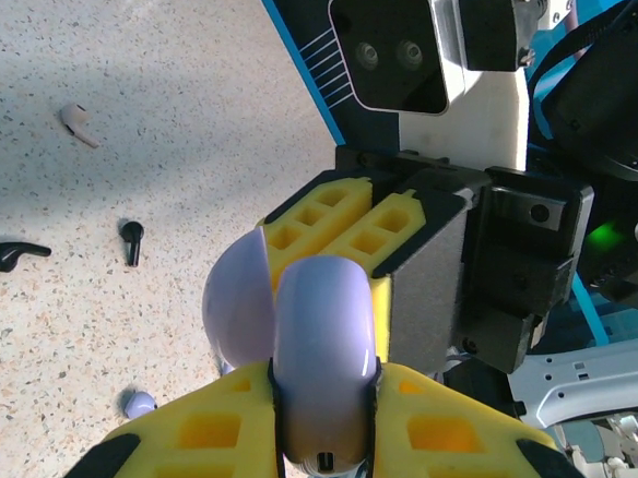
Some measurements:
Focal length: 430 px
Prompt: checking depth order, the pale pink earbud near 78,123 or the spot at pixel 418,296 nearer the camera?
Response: The spot at pixel 418,296

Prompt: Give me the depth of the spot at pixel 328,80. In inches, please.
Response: 29.0 in

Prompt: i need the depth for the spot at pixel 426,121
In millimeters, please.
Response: 164 mm

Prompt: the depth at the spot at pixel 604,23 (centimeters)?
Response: 17.8 cm

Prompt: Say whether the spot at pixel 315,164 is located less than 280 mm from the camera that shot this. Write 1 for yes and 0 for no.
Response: 0

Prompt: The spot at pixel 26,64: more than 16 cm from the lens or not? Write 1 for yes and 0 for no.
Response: 1

